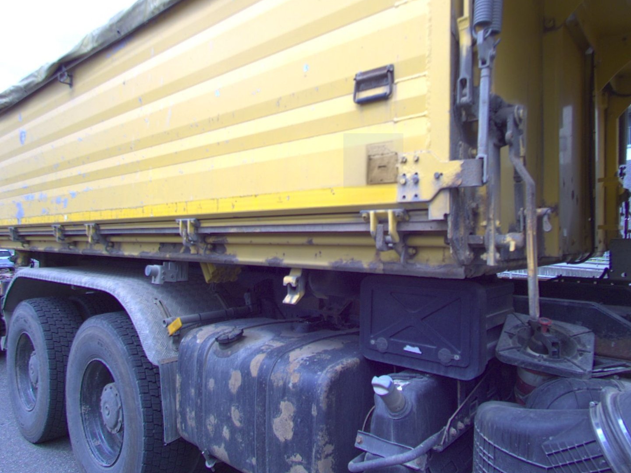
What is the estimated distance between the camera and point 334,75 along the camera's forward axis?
1.35m

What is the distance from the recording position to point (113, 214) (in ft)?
7.67

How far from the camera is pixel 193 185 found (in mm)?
1930

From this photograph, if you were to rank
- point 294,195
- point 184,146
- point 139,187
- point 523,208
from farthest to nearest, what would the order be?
point 139,187
point 294,195
point 184,146
point 523,208

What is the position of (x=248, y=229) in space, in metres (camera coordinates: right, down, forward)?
(-0.24, -0.03, 1.57)

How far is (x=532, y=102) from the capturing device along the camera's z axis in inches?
49.6

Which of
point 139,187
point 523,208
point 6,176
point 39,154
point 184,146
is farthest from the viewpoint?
point 6,176

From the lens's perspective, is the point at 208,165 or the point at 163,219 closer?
the point at 208,165

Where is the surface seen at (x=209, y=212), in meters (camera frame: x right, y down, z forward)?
(-0.44, -0.10, 1.83)

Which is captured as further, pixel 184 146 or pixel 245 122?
pixel 245 122

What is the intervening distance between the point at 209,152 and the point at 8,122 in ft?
8.00

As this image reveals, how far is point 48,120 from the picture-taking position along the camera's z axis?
280 cm

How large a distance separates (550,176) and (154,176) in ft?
4.58

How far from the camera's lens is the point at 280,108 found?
1510 millimetres

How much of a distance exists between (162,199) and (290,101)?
79cm

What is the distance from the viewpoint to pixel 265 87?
151 centimetres

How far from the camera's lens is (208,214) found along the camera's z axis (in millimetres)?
1612

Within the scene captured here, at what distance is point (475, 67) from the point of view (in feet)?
3.57

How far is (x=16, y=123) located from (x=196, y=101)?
2486mm

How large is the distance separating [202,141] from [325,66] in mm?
813

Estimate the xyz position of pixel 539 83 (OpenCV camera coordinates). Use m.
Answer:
(0.63, -0.42, 1.23)

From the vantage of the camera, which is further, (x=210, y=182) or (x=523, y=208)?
(x=210, y=182)

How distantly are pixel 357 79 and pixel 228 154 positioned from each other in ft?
2.51
